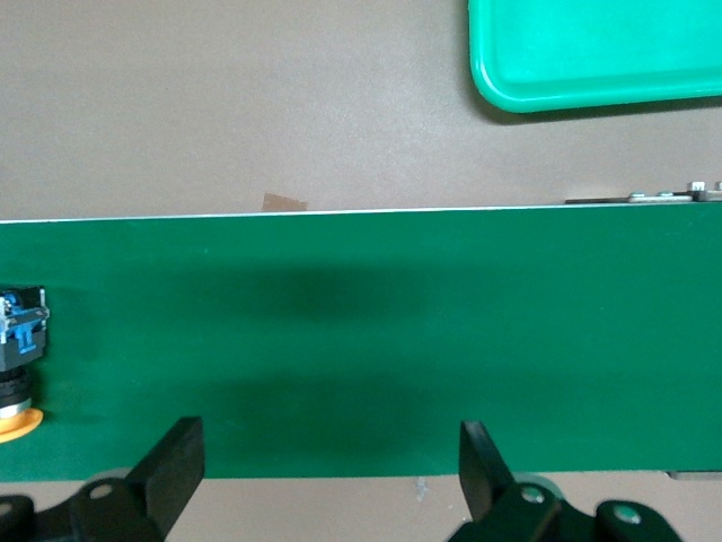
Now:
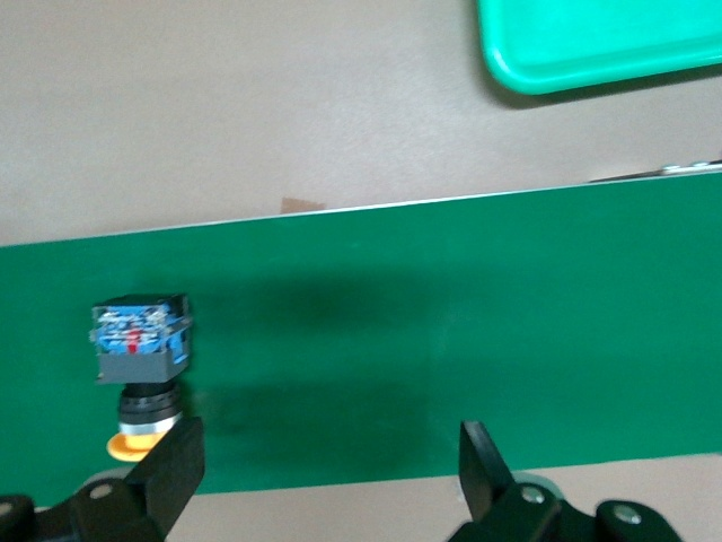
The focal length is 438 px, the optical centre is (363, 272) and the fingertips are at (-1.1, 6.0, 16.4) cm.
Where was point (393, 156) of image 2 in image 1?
[376, 161]
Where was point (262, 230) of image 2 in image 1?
[250, 227]
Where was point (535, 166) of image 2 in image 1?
[513, 181]
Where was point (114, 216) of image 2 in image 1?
[96, 199]
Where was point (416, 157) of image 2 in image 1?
[399, 164]
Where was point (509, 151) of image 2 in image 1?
[489, 165]
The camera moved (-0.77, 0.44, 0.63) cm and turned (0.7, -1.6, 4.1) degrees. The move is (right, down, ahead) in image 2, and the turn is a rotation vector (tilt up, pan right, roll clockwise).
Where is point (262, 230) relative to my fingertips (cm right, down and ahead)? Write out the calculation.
Match in image 1: (250, 227)
Lens distortion: small
With the camera's turn undone = (250, 227) rotated by (-0.7, 1.6, -4.1) degrees = (260, 240)
Shift in y = 240 - 230 = 10 px
Pixels from centre = 240 - 272 = -32 px
Depth = (focal length * move down - pixels from centre * move ahead) / shift = (438 * 0.44 - (-32) * 0.63) / 10 = (192.72 - (-20.16)) / 10 = 212.88 / 10 = 21.3 cm
Right of the camera = (x - centre x) * depth / focal length = (262 - 363) * 21.3 / 438 = -4.9 cm
Down from the camera = (y - centre y) * depth / focal length = (230 - 272) * 21.3 / 438 = -2.0 cm
Offset = (right, down, depth) - fingertips = (-4.9, -2.0, 21.3) - (-1.1, 6.0, 16.4) = (-3.8, -8.0, 4.9) cm
If I closed now, would that point be between the fingertips? no
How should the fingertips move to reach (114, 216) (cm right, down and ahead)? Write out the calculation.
Match in image 1: (96, 199)
Lens distortion: small
With the camera's turn undone = (96, 199) rotated by (-0.7, 1.6, -4.1) degrees = (109, 224)
Shift in y = 224 - 216 = 8 px, too small to triangulate
Depth ~ 29.3 cm
Right of the camera ~ -16.9 cm
Down from the camera ~ -3.8 cm
Offset = (right, down, depth) - fingertips = (-16.9, -3.8, 29.3) - (-1.1, 6.0, 16.4) = (-15.8, -9.8, 12.9) cm
If I closed now, would that point be between the fingertips? no
